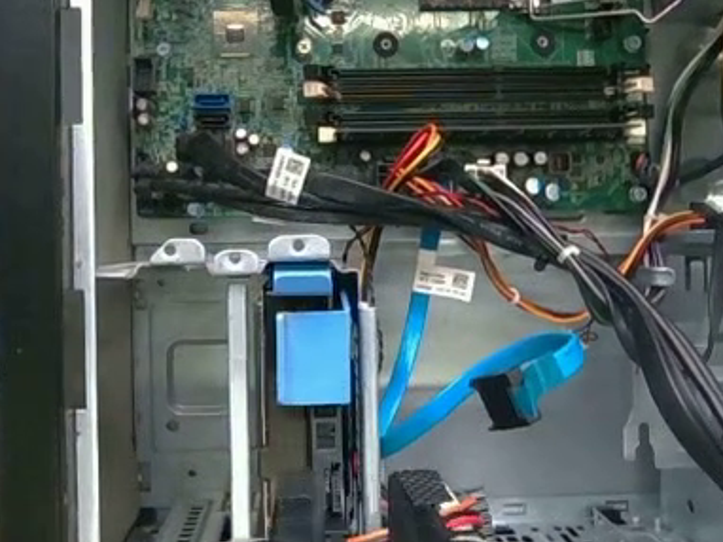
Operator: Is pixel (36, 216) in front of pixel (343, 99), as seen from the camera?
[1] Yes
[2] No
Robot: 1
Operator: depth of pixel (385, 415)
[1] 124.9cm
[2] 77.2cm
[3] 29.6cm
[4] 47.8cm
Robot: 3
Operator: which one closer to camera, pixel (423, 541) or pixel (405, 336)?
[1] pixel (405, 336)
[2] pixel (423, 541)
Robot: 2
Operator: Pixel (638, 522): more than 20cm from the lens or not?
[1] No
[2] Yes
Robot: 2
Operator: More than 30cm between the camera and pixel (279, 448)?
[1] Yes
[2] No
Robot: 2
